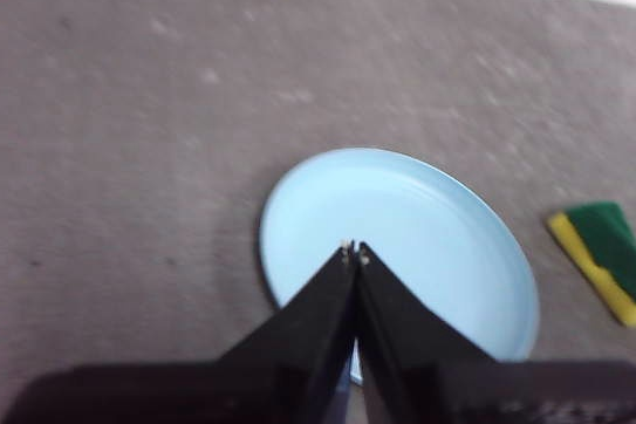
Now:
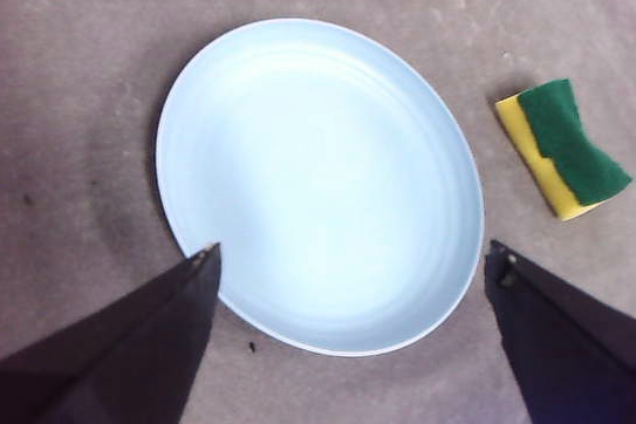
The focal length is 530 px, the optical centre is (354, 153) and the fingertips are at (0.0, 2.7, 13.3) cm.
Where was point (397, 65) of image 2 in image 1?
[454, 184]
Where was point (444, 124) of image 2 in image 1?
[497, 231]
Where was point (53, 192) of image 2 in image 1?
[188, 259]
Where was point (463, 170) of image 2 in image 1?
[517, 271]
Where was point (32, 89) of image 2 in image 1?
[181, 192]
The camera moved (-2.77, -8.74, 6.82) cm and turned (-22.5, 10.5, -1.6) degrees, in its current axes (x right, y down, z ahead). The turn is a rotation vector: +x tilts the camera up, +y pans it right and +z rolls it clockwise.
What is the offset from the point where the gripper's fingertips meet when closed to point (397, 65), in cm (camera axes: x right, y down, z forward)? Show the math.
Same point in image 1: (454, 184)
Lens distortion: small
Corrected for the turn = (454, 184) rotated by (22.5, -10.5, 1.6) degrees = (359, -29)
Parallax in y = -29 − 65 = -94 px
Pixels from centre = -29 − 153 = -182 px
Depth = (focal length × move down − pixels from centre × move ahead) ÷ parallax = (530 × (-8.74) − (-182) × 6.82) ÷ (-94) = (-4632.2 − (-1241.24)) ÷ (-94) = -3390.96 ÷ (-94) = 36.1 cm
Right of the camera = (x − centre x) × depth ÷ focal length = (397 − 354) × 36.1 ÷ 530 = 2.9 cm
Down from the camera = (y − centre y) × depth ÷ focal length = (65 − 153) × 36.1 ÷ 530 = -6.0 cm
From the fingertips = (right, down, depth) − fingertips = (2.9, -6.0, 36.1) − (0.0, 2.7, 13.3) = (2.9, -8.7, 22.8) cm
Between the fingers? no
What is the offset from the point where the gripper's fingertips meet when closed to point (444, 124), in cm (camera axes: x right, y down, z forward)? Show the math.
Same point in image 1: (497, 231)
Lens distortion: small
Corrected for the turn = (497, 231) rotated by (22.5, -10.5, 1.6) degrees = (398, 23)
Parallax in y = 23 − 124 = -101 px
Pixels from centre = 23 − 153 = -130 px
Depth = (focal length × move down − pixels from centre × move ahead) ÷ parallax = (530 × (-8.74) − (-130) × 6.82) ÷ (-101) = (-4632.2 − (-886.6)) ÷ (-101) = -3745.6 ÷ (-101) = 37.1 cm
Right of the camera = (x − centre x) × depth ÷ focal length = (444 − 354) × 37.1 ÷ 530 = 6.3 cm
Down from the camera = (y − centre y) × depth ÷ focal length = (124 − 153) × 37.1 ÷ 530 = -2.0 cm
From the fingertips = (right, down, depth) − fingertips = (6.3, -2.0, 37.1) − (0.0, 2.7, 13.3) = (6.3, -4.7, 23.8) cm
Between the fingers? no
